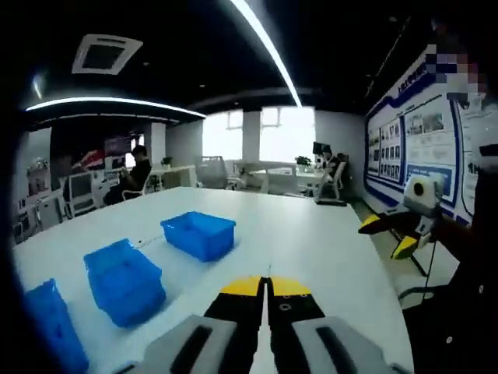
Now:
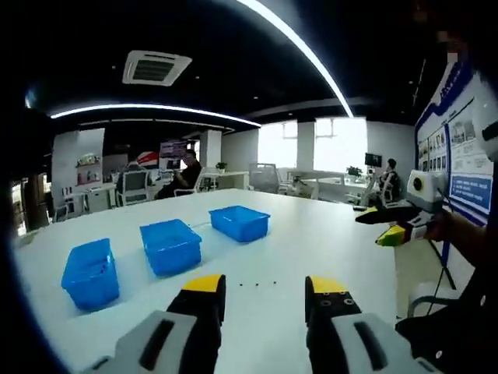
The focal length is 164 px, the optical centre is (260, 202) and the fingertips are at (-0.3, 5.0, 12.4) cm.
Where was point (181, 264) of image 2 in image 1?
[144, 308]
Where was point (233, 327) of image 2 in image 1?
out of view
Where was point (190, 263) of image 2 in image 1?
[154, 303]
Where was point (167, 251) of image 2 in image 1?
[124, 296]
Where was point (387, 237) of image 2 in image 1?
[402, 251]
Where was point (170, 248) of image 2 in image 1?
[126, 291]
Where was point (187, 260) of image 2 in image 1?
[150, 300]
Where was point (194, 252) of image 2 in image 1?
[155, 290]
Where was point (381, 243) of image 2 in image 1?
[396, 258]
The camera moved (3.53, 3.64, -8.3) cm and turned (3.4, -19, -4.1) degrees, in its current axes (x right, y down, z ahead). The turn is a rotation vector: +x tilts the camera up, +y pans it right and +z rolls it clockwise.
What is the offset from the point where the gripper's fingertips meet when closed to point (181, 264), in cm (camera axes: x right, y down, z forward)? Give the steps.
Match in image 1: (144, 308)
Lens distortion: too large to triangulate
Depth ≈ 28.2 cm
Right of the camera ≈ -15.7 cm
Down from the camera ≈ 12.2 cm
Offset = (right, down, depth) - fingertips = (-15.7, 12.2, 28.2) - (-0.3, 5.0, 12.4) = (-15.4, 7.2, 15.8) cm
Is that point where the fingertips would close? no
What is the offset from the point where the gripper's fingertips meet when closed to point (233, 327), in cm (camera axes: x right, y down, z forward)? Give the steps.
Match in image 1: out of view, so can't triangulate
Depth ≈ 16.6 cm
Right of the camera ≈ -3.6 cm
Down from the camera ≈ 16.2 cm
Offset = (right, down, depth) - fingertips = (-3.6, 16.2, 16.6) - (-0.3, 5.0, 12.4) = (-3.3, 11.2, 4.2) cm
Is that point where the fingertips would close? no
